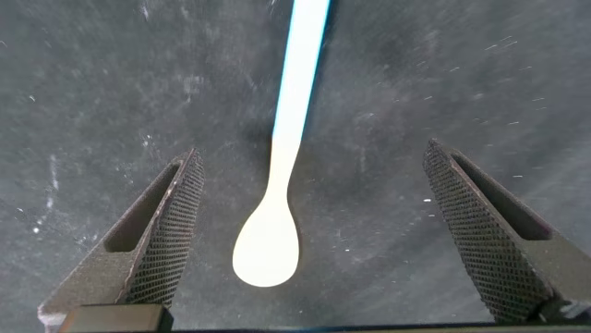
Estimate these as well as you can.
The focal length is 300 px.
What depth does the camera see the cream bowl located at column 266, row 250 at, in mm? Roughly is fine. Approximately 191 mm.
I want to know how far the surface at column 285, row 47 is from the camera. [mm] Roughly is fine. Approximately 146 mm.
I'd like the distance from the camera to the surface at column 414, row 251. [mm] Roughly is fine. Approximately 209 mm.
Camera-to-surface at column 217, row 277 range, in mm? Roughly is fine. Approximately 207 mm.
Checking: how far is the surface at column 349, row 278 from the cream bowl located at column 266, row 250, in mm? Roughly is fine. Approximately 69 mm.
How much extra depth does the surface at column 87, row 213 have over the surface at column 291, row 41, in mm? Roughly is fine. Approximately 43 mm.
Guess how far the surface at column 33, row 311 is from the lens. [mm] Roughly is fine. Approximately 206 mm.
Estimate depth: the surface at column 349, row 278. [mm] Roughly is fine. Approximately 216 mm.
